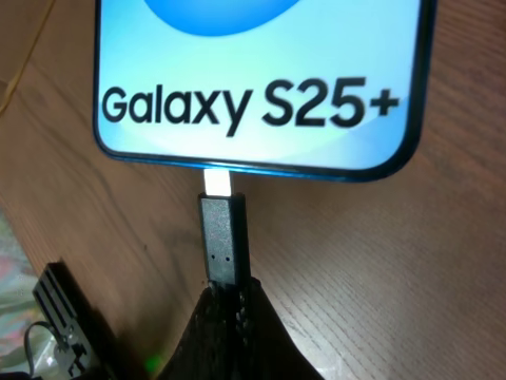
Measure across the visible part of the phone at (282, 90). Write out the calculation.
Actual size ≈ 7.5 cm
Edges: (94, 90), (425, 90)
Size in the image = 425 − 94 = 331 px
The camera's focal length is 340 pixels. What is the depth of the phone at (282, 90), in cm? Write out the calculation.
Distance from the camera = focal length × actual size ÷ size in the image = 340 × 7.5 ÷ 331 = 7.7 cm
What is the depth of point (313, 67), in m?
0.065
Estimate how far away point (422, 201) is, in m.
0.272
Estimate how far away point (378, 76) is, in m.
0.061
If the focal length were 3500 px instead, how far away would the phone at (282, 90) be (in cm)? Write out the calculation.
Distance from the camera = focal length × actual size ÷ size in the image = 3500 × 7.5 ÷ 331 = 79.3 cm
